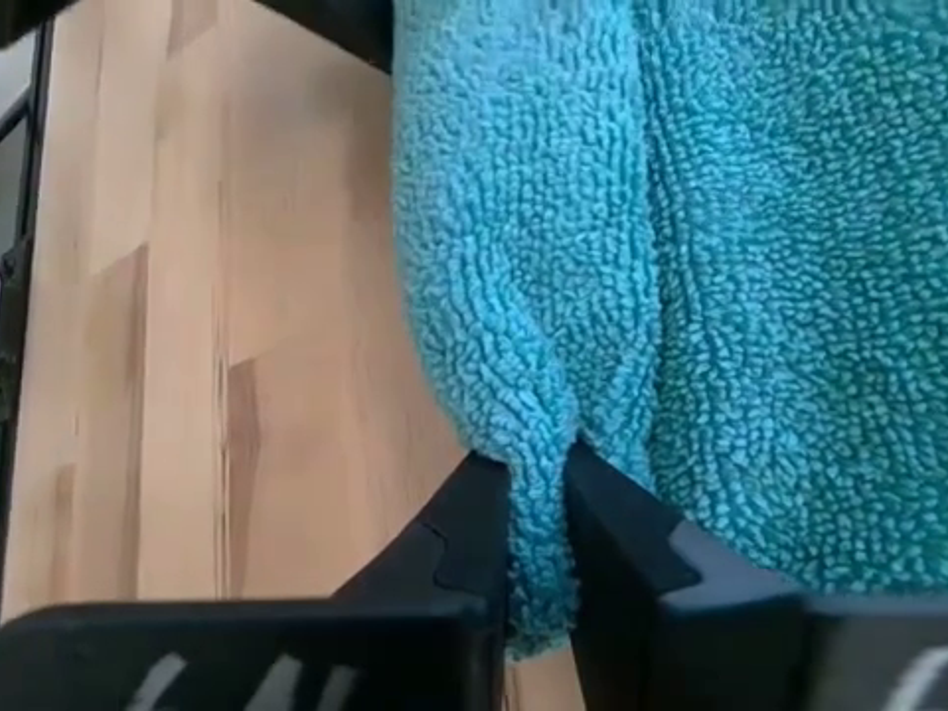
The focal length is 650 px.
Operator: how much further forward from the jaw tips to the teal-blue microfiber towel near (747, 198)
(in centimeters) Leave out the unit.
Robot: 2.5
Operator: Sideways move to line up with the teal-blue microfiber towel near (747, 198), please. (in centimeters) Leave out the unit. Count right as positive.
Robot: 4.0
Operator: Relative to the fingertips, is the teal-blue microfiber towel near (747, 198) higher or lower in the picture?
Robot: higher
